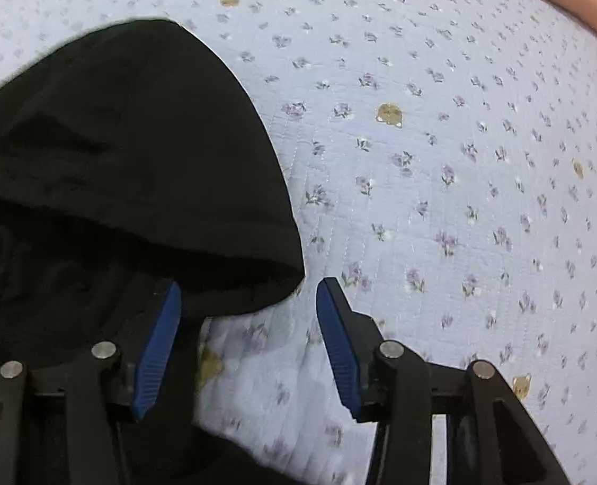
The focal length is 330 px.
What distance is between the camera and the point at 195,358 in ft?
0.58

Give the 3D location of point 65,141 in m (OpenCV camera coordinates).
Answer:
(-0.132, -0.057, 0.146)

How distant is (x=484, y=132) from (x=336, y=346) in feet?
0.84

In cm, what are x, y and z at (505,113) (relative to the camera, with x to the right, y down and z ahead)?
(21.4, -12.0, 26.1)

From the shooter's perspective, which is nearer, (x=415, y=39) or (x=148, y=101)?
(x=148, y=101)

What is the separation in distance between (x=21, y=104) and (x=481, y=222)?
34.4 cm

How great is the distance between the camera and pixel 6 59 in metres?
0.24

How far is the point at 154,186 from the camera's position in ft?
0.51

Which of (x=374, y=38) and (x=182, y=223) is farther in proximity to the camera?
(x=374, y=38)

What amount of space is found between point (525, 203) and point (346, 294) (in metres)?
0.18

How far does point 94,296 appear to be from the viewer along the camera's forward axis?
0.557 feet

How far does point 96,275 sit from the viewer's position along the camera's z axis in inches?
6.82

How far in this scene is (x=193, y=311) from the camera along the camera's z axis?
0.17 meters

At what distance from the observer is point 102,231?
17.7 cm

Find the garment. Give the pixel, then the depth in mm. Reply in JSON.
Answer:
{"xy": [113, 166], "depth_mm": 151}

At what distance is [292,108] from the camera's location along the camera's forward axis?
0.24 m

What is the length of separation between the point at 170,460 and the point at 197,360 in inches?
2.67
